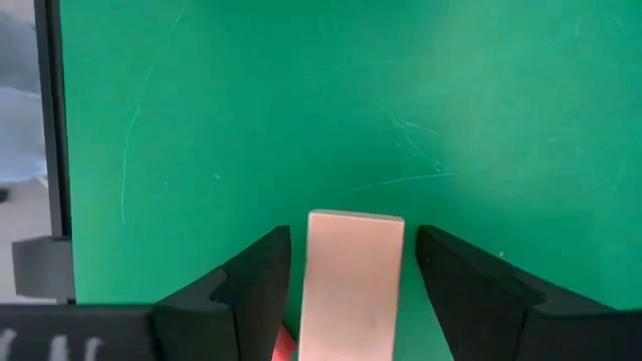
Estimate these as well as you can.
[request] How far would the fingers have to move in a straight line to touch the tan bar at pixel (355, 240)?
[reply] About 1.8 centimeters.
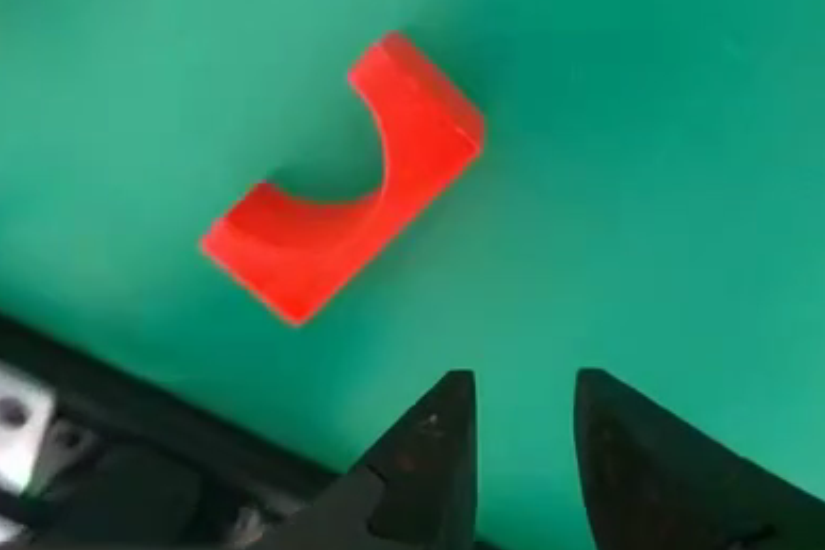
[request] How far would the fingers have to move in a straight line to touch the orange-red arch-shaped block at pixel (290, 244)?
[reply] About 6.7 centimeters.
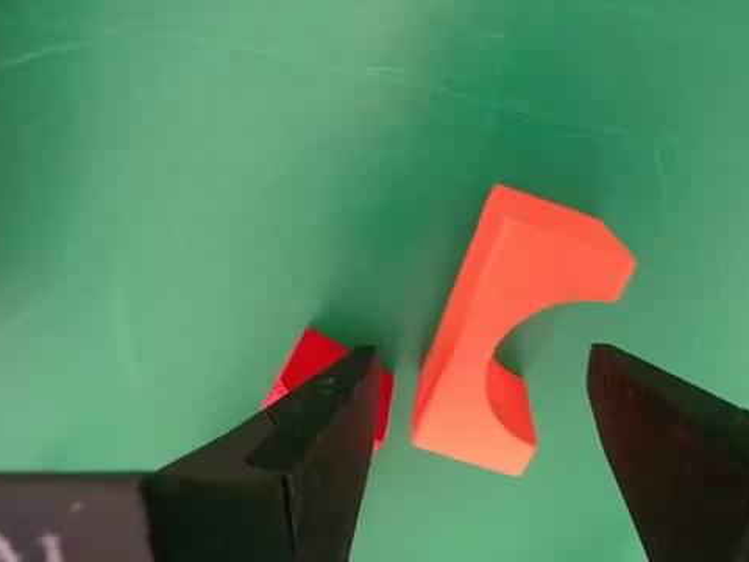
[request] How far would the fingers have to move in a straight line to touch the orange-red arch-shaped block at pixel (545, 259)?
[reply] About 2.9 centimeters.
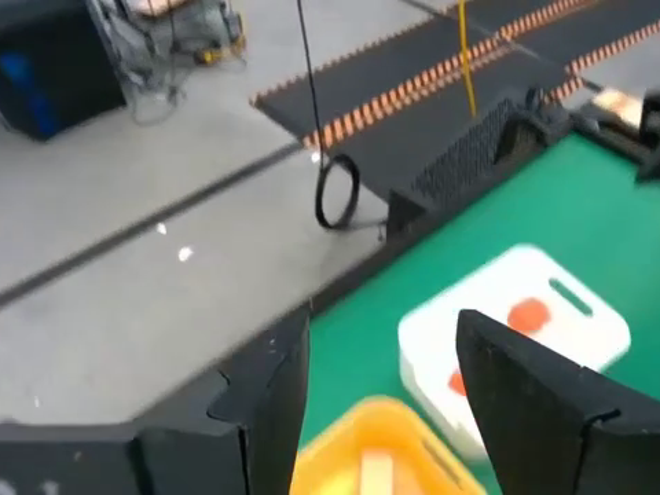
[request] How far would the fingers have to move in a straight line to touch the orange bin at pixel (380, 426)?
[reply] About 31.8 centimeters.
